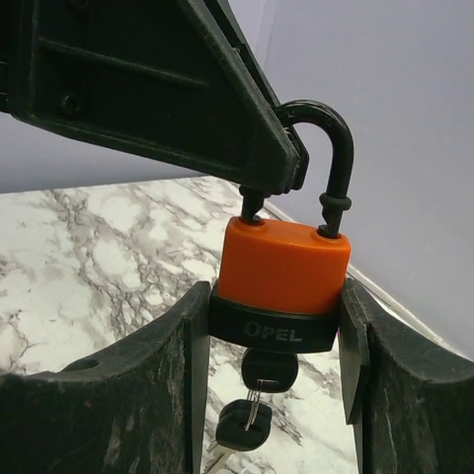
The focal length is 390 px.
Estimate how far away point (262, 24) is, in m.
0.785
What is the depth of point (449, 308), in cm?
65.7
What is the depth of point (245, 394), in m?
0.436
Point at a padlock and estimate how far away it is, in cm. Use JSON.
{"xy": [276, 295], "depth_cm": 13.1}
